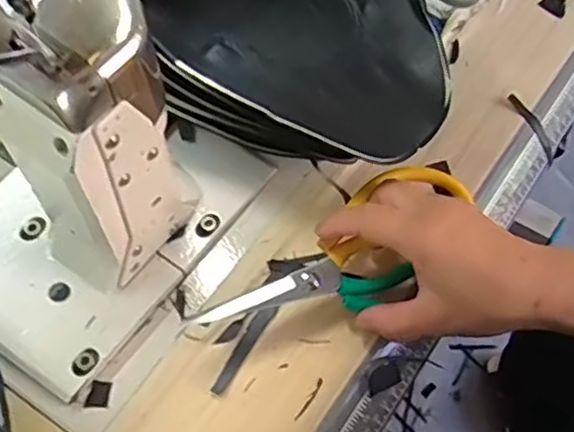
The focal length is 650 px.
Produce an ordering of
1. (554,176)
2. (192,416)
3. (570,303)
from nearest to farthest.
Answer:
1. (570,303)
2. (192,416)
3. (554,176)

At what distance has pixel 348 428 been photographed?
38.1 cm

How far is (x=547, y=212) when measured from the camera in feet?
3.716

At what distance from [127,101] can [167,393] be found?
0.182 meters

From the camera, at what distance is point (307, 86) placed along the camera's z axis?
0.402 meters

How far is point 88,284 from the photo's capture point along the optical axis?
16.34 inches

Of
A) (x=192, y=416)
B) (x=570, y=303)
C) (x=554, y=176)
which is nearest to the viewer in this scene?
(x=570, y=303)

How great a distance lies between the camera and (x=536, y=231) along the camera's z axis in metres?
1.123

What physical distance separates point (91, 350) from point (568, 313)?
276 millimetres

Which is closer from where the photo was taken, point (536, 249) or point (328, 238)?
point (536, 249)

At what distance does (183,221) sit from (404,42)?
18.4cm

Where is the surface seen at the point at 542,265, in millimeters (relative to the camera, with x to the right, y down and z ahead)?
(141, 27, 343)

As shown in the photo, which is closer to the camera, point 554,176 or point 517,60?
point 517,60

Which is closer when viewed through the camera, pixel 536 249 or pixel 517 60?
pixel 536 249

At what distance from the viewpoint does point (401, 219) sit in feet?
1.192

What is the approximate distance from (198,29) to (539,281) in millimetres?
259

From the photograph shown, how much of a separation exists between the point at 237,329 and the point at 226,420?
0.056 meters

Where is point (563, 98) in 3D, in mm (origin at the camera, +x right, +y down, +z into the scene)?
(220, -94, 500)

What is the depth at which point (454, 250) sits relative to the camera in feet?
1.138

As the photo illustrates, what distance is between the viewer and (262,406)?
1.262ft

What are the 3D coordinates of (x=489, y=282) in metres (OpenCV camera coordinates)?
(0.110, 0.036, 0.340)

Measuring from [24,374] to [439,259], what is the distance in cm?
25.2

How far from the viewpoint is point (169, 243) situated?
1.411 feet
